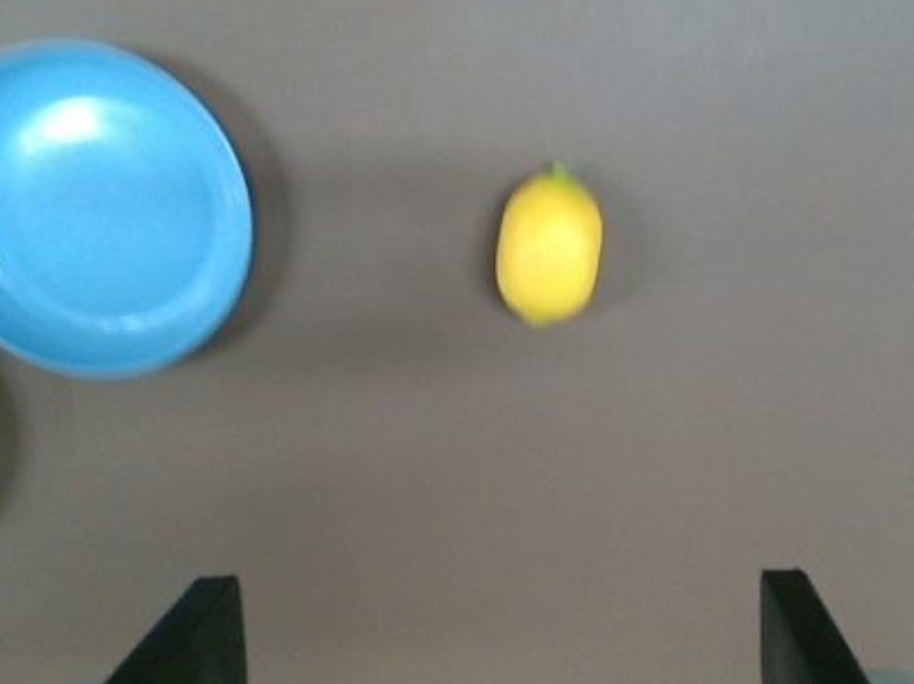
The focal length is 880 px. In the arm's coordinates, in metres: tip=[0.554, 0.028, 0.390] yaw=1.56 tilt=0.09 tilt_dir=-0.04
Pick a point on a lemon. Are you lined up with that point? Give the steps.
Lemon: at (549, 244)
Spot straight below the gripper: (538, 248)
Error right in the image ≈ 0.006 m
Error up in the image ≈ 0.002 m
Image right, in the arm's axes = (cos(yaw), sin(yaw)) = (cos(1.56), sin(1.56)) = (0.011, 1.000)
Image up, in the arm's axes = (-sin(yaw), cos(yaw)) = (-1.000, 0.011)
Move = error right * image right + error up * image up = 0.006 * (0.011, 1.000) + 0.002 * (-1.000, 0.011) = (-0.002, 0.006) m
Goal = tip + move = (0.554, 0.028) + (-0.002, 0.006) = (0.552, 0.034) m
Distance to move = sqrt((-0.002)^2 + 0.006^2) = 0.006 m
Lined up (within 0.02 m)? 0.006 < 0.02, so yes
